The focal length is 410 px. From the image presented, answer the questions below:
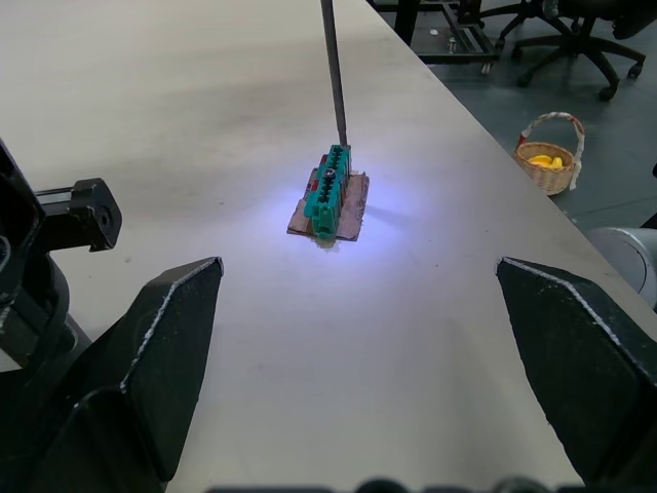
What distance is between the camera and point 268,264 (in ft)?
0.486

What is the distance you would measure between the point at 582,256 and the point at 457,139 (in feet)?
0.280

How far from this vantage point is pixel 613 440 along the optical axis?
0.204 ft

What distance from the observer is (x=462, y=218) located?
0.159 metres

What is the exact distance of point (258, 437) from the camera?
0.342 ft

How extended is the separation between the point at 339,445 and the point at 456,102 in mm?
194

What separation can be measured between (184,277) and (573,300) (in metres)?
0.073

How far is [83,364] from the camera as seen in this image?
60 millimetres

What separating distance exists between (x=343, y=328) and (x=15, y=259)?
3.40 inches

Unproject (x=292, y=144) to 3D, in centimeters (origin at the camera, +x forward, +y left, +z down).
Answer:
(20.5, 1.9, -5.2)

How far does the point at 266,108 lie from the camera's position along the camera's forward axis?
234 mm

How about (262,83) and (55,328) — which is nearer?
(55,328)

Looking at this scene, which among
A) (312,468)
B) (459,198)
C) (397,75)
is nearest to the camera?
(312,468)

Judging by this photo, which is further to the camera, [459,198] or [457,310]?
[459,198]

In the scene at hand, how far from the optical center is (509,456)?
9.7cm

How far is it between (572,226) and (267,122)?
0.157 meters

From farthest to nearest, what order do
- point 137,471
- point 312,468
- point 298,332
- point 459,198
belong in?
point 459,198
point 298,332
point 312,468
point 137,471

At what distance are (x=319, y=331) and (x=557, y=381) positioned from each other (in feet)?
0.224

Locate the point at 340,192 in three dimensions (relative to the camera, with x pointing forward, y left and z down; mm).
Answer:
(158, -4, -21)

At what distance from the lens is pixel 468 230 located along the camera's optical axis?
0.505 feet

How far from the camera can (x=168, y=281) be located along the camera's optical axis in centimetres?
7.9

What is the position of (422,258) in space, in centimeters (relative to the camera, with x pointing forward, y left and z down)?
(14.5, -3.4, 0.4)

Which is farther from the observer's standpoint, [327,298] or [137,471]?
[327,298]
